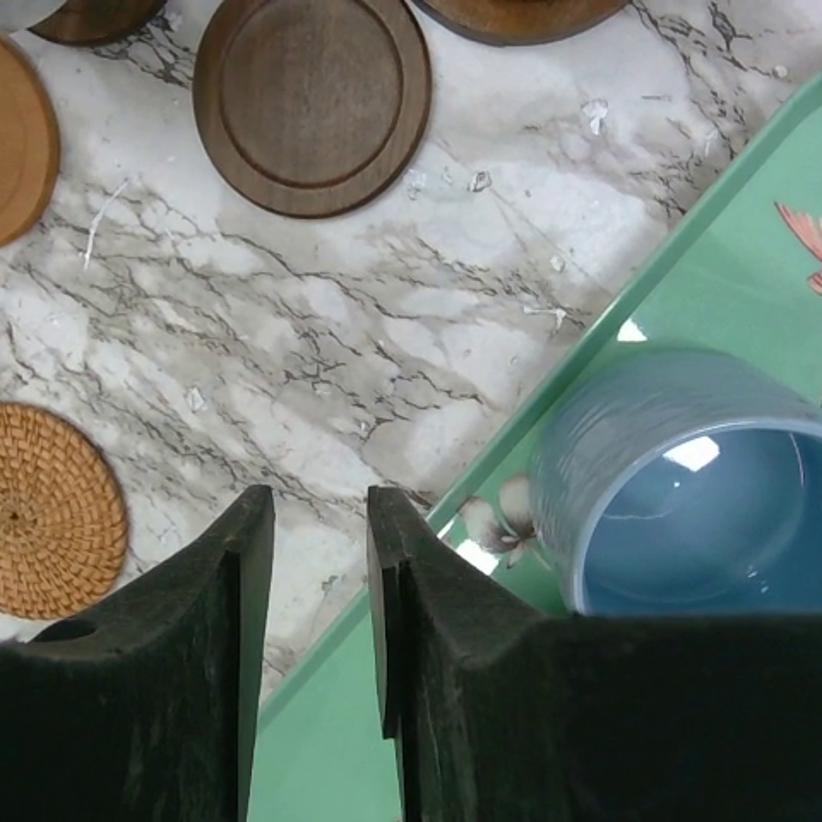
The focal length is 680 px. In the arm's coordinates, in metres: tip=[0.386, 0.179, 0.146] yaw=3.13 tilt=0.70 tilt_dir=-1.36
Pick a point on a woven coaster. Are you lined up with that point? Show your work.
Woven coaster: pixel (23, 500)
Spot straight below the gripper: (387, 397)
Error right in the image ≈ -0.168 m
Error up in the image ≈ -0.052 m
Image right, in the arm's axes = (cos(yaw), sin(yaw)) = (cos(3.13), sin(3.13)) = (-1.000, 0.012)
Image up, in the arm's axes = (-sin(yaw), cos(yaw)) = (-0.012, -1.000)
Move = error right × image right + error up × image up = -0.168 × (-1.000, 0.012) + (-0.052) × (-0.012, -1.000) = (0.169, 0.050) m
Goal = tip + move = (0.386, 0.179) + (0.169, 0.050) = (0.555, 0.229) m
Length of the move = √(0.169² + 0.050²) = 0.176 m
Lined up (within 0.02 m)? 0.176 ≥ 0.02, so no
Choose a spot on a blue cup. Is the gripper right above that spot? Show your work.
Blue cup: pixel (696, 488)
Spot straight below the gripper: (387, 397)
Error right in the image ≈ 0.118 m
Error up in the image ≈ -0.031 m
Image right, in the arm's axes = (cos(yaw), sin(yaw)) = (cos(3.13), sin(3.13)) = (-1.000, 0.012)
Image up, in the arm's axes = (-sin(yaw), cos(yaw)) = (-0.012, -1.000)
Move = error right × image right + error up × image up = 0.118 × (-1.000, 0.012) + (-0.031) × (-0.012, -1.000) = (-0.118, 0.032) m
Goal = tip + move = (0.386, 0.179) + (-0.118, 0.032) = (0.268, 0.211) m
Length of the move = √((-0.118)² + 0.032²) = 0.122 m
Lined up (within 0.02 m)? 0.122 ≥ 0.02, so no
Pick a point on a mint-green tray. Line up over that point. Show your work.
Mint-green tray: pixel (721, 286)
Spot straight below the gripper: (387, 397)
Error right in the image ≈ 0.121 m
Error up in the image ≈ 0.044 m
Image right, in the arm's axes = (cos(yaw), sin(yaw)) = (cos(3.13), sin(3.13)) = (-1.000, 0.012)
Image up, in the arm's axes = (-sin(yaw), cos(yaw)) = (-0.012, -1.000)
Move = error right × image right + error up × image up = 0.121 × (-1.000, 0.012) + 0.044 × (-0.012, -1.000) = (-0.122, -0.043) m
Goal = tip + move = (0.386, 0.179) + (-0.122, -0.043) = (0.264, 0.136) m
Length of the move = √((-0.122)² + (-0.043)²) = 0.129 m
Lined up before moving (within 0.02 m)? 0.129 ≥ 0.02, so no
